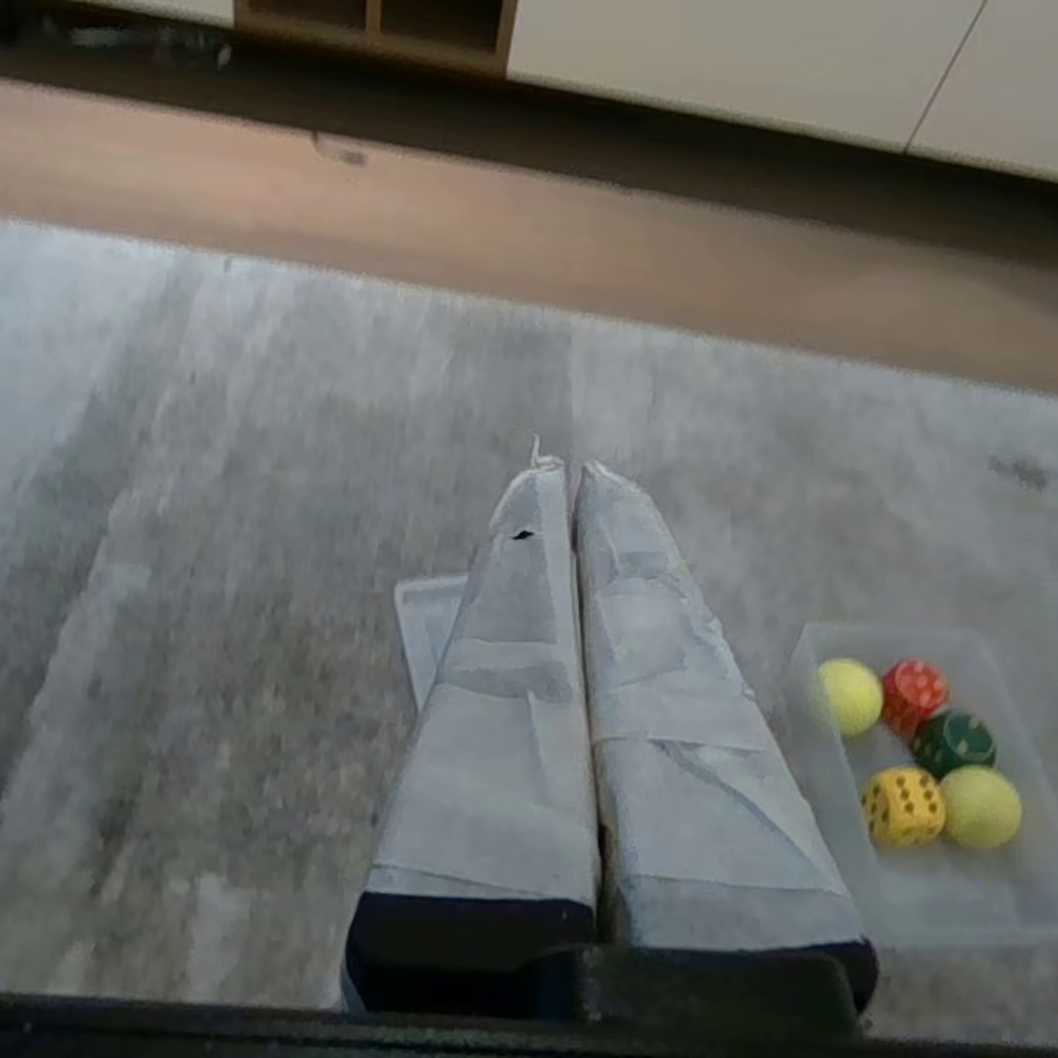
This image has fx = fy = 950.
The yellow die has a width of 2.4 inches.
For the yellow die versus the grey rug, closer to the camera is the yellow die.
